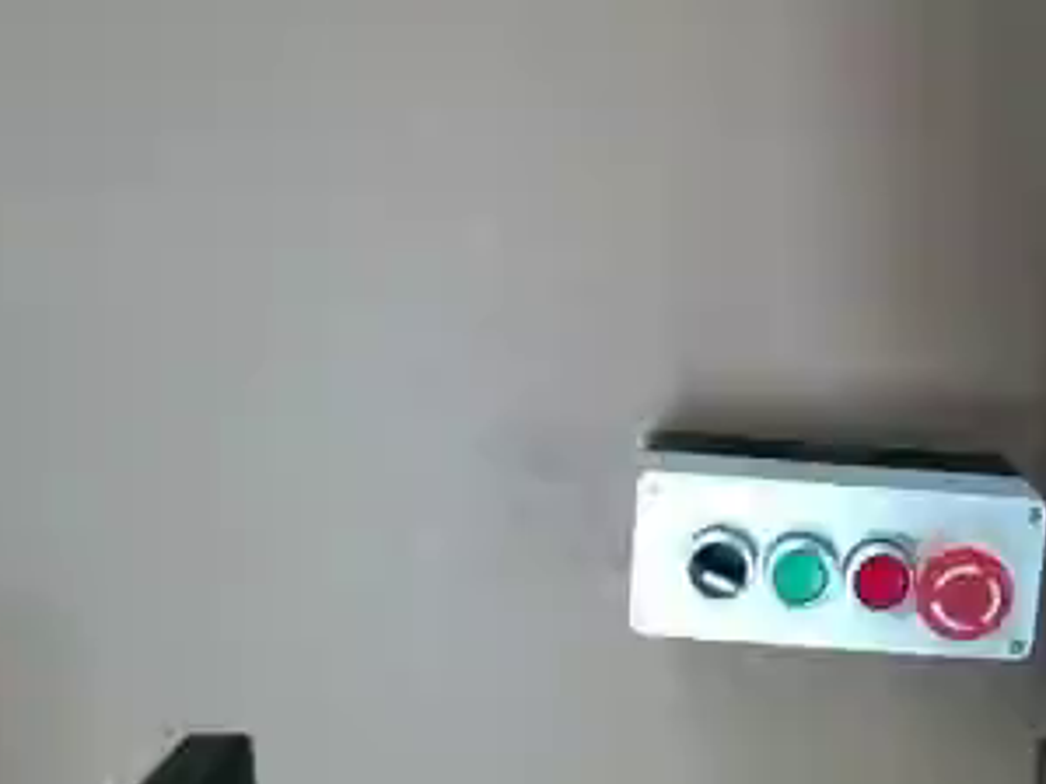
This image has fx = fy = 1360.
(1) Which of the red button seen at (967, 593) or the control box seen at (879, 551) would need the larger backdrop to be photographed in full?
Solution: the control box
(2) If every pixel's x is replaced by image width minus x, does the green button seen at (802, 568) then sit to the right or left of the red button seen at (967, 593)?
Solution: right
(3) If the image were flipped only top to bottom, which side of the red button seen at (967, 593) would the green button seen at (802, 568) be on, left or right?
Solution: left
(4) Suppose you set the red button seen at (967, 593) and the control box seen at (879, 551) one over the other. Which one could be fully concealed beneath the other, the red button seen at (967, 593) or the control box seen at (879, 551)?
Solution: the red button
